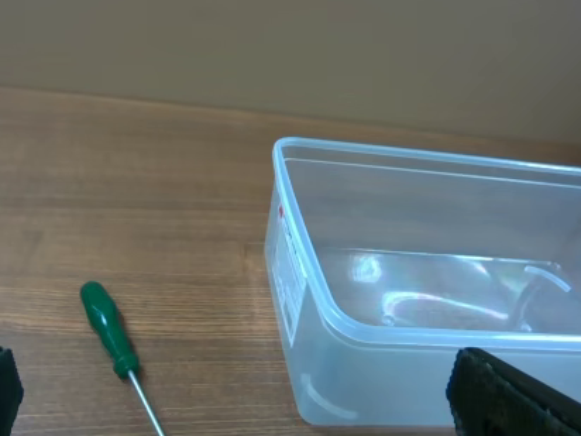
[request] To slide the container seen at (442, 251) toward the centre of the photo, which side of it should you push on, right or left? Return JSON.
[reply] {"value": "right"}
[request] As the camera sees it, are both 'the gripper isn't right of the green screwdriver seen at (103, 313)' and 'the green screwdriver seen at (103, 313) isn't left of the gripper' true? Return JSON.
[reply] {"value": "no"}
